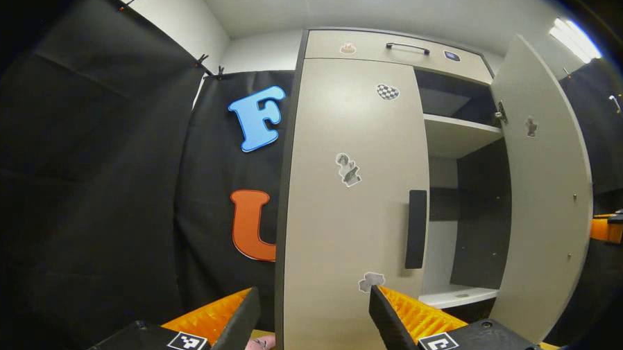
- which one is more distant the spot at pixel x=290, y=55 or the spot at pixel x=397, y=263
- The farther one is the spot at pixel x=290, y=55.
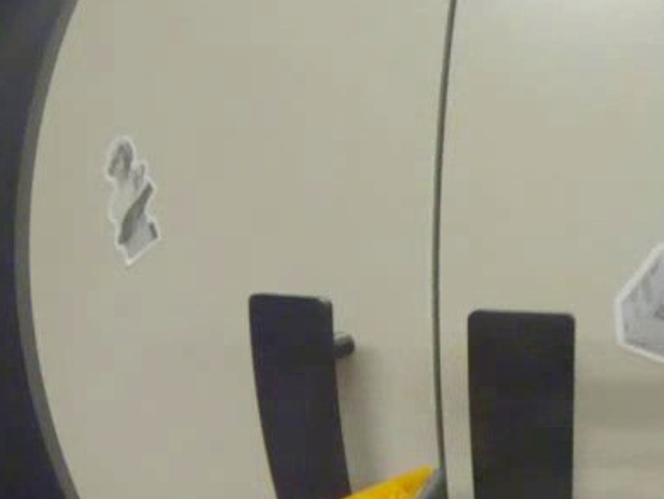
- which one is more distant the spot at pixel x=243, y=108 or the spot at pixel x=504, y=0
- The farther one is the spot at pixel x=243, y=108.
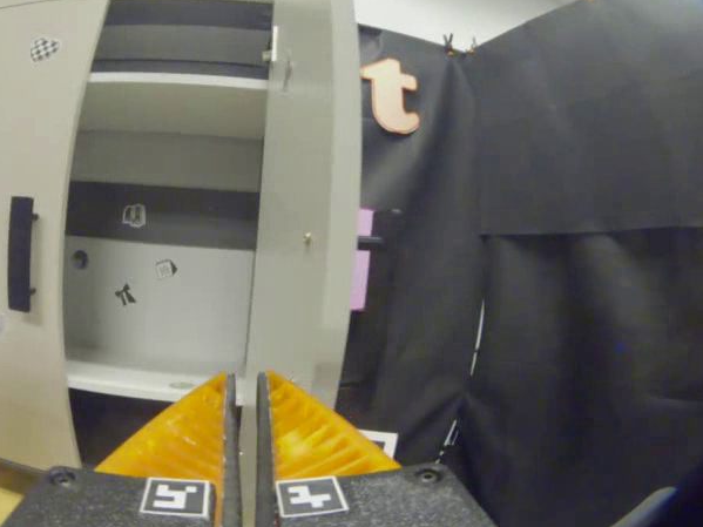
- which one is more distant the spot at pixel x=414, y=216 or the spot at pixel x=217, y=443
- The farther one is the spot at pixel x=414, y=216.
